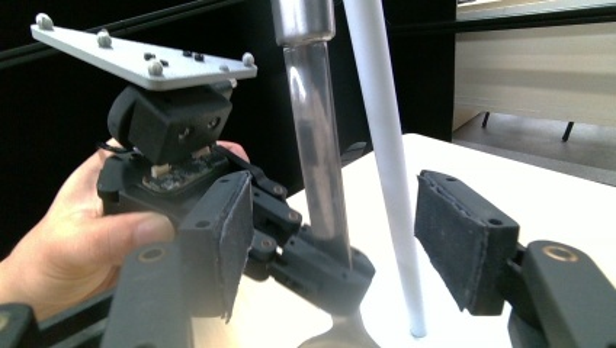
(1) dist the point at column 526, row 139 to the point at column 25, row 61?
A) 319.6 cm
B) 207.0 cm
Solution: B)
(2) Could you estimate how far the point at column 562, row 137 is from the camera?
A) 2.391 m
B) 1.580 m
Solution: B)
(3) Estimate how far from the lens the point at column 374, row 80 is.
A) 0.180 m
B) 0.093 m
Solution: A)
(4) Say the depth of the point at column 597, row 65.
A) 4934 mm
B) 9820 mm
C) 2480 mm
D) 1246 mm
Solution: D)
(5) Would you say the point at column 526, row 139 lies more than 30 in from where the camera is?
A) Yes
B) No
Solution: A)
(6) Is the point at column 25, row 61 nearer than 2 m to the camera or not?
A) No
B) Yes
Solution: B)
